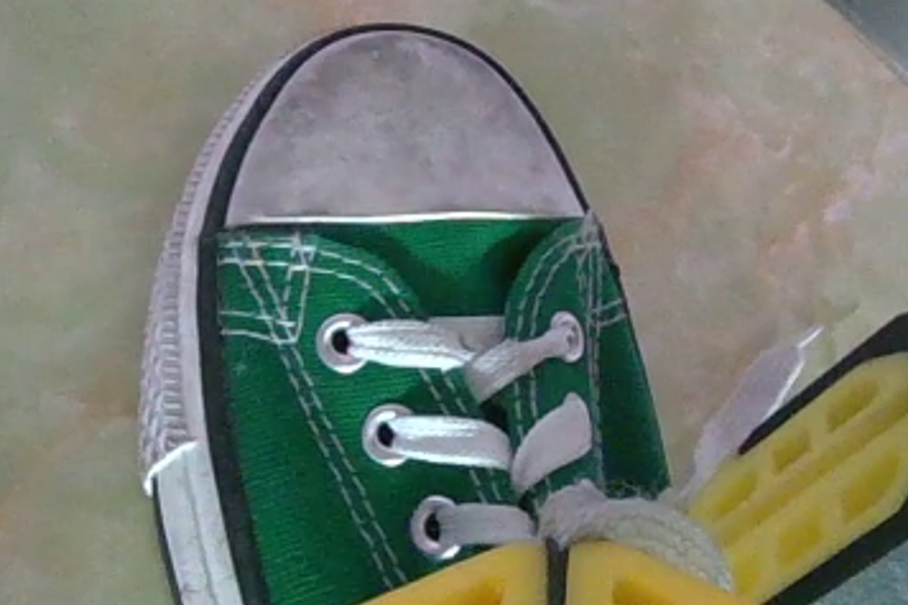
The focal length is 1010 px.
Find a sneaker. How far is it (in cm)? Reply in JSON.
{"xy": [388, 351], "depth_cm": 16.5}
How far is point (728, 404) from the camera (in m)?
0.241
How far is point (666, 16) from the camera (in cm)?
31.8
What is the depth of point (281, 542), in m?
0.150
